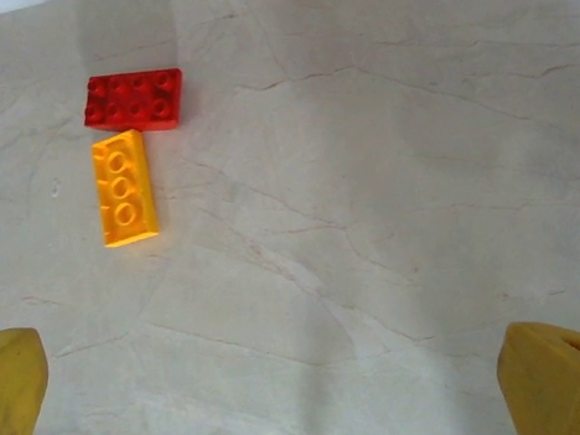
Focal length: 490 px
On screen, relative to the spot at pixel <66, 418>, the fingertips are higher.
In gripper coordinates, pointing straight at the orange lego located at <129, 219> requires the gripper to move down.
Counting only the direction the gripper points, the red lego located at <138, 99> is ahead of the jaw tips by 0.204 meters.
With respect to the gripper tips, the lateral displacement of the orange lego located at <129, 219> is 0.080 meters left.
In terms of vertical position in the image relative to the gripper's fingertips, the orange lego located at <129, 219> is further up.
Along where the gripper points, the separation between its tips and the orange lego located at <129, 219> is 0.173 meters.
